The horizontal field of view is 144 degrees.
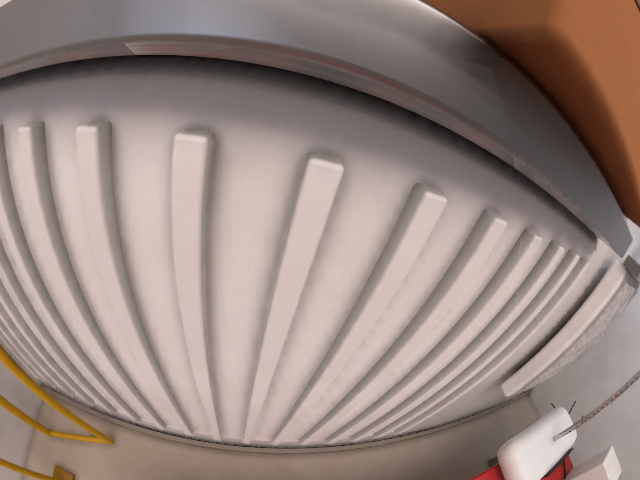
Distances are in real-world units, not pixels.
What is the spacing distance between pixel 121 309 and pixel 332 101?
273 millimetres

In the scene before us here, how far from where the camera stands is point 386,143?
16.5 centimetres

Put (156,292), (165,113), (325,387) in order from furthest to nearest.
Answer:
(325,387), (156,292), (165,113)

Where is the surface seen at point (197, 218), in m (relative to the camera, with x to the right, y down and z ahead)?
(-0.083, -0.015, 0.159)

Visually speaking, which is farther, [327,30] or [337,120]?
[337,120]

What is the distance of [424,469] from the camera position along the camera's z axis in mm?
1252

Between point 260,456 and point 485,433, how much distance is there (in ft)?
6.646

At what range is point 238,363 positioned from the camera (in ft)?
0.990

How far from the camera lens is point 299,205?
0.163 metres

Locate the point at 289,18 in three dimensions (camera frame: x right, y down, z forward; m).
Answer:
(-0.012, -0.086, 0.071)

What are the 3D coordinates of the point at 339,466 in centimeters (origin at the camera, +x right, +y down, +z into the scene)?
(13.2, 152.9, 123.2)

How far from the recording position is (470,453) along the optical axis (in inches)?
53.71

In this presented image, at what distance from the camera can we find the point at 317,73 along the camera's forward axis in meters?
0.123

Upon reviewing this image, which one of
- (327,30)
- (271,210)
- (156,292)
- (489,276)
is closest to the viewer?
(327,30)

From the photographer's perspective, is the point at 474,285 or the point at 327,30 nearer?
the point at 327,30

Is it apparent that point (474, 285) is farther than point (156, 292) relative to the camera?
Yes

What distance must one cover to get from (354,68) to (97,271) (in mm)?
290

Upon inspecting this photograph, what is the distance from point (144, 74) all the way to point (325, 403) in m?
0.537

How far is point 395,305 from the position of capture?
0.867 ft

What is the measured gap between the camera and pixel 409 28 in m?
0.076

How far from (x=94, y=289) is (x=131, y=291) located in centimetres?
6.3

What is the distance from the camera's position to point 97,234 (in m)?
0.152

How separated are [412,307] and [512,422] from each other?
3002 millimetres
